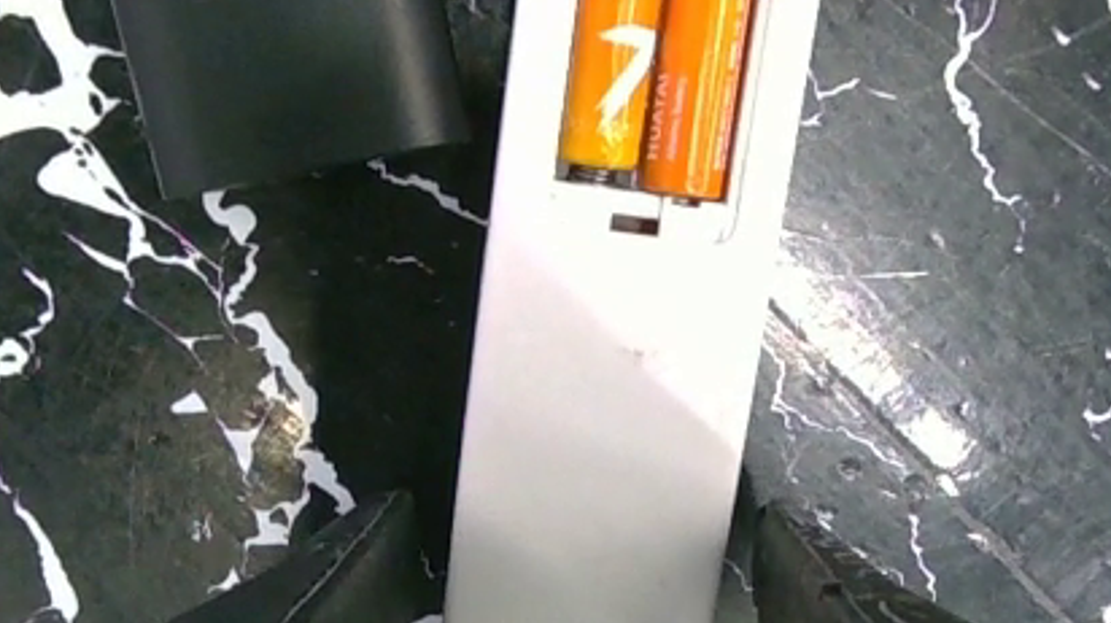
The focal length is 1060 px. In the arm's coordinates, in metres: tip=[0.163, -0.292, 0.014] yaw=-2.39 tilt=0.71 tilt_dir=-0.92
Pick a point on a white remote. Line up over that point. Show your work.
White remote: at (605, 540)
Spot straight below the gripper: (580, 521)
Offset right in the picture ≈ 0.002 m
Offset up in the picture ≈ 0.002 m
Picture right, in the arm's axes = (cos(yaw), sin(yaw)) = (cos(-2.39), sin(-2.39)) = (-0.731, -0.683)
Picture up, in the arm's axes = (-sin(yaw), cos(yaw)) = (0.683, -0.731)
Move = offset right × picture right + offset up × picture up = 0.002 × (-0.731, -0.683) + 0.002 × (0.683, -0.731) = (0.000, -0.003) m
Target = tip + move = (0.163, -0.292) + (0.000, -0.003) = (0.163, -0.295) m
Distance to move = √(0.000² + (-0.003)²) = 0.003 m
Already lined up (within 0.02 m)? 0.003 < 0.02, so yes
